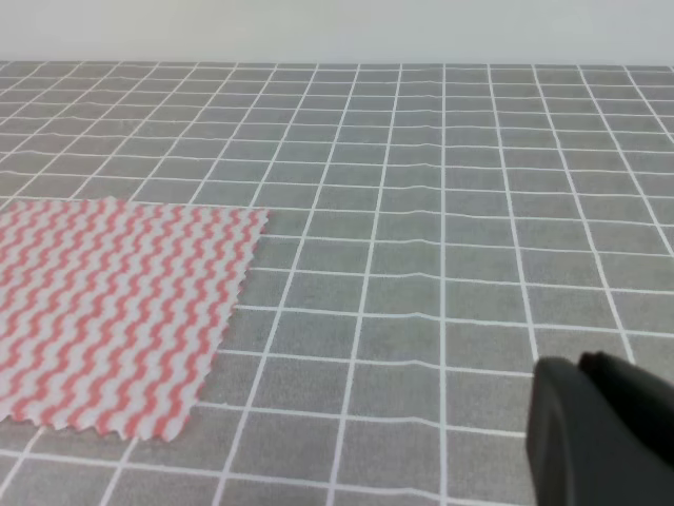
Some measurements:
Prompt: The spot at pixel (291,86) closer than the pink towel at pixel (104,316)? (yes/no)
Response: No

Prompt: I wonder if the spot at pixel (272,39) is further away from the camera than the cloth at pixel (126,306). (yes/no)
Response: Yes

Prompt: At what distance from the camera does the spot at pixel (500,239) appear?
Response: 0.424 meters

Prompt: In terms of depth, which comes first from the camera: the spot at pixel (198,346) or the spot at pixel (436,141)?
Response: The spot at pixel (198,346)

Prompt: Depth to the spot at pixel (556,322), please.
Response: 0.355 meters

